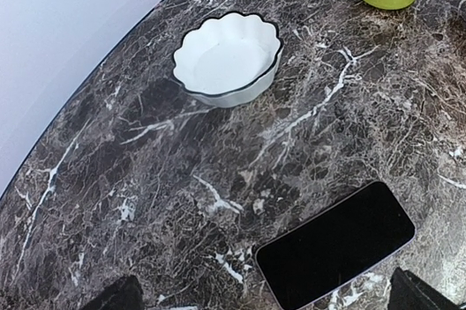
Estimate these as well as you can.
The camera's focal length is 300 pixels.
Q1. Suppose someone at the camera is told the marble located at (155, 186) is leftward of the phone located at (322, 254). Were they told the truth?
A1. yes

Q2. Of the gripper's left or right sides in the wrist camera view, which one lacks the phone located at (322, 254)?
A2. left

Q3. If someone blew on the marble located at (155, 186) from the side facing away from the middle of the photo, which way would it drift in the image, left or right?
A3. right

